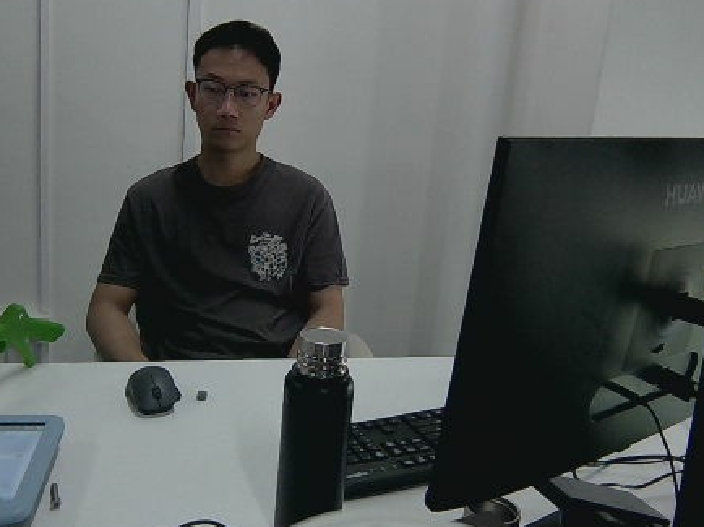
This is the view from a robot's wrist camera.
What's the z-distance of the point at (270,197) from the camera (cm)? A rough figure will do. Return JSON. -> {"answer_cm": 158}
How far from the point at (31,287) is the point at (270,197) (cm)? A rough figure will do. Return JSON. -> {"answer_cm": 111}
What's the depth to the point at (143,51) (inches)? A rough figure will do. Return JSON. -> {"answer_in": 86}
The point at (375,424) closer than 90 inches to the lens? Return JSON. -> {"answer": true}
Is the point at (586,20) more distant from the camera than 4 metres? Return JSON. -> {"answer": false}
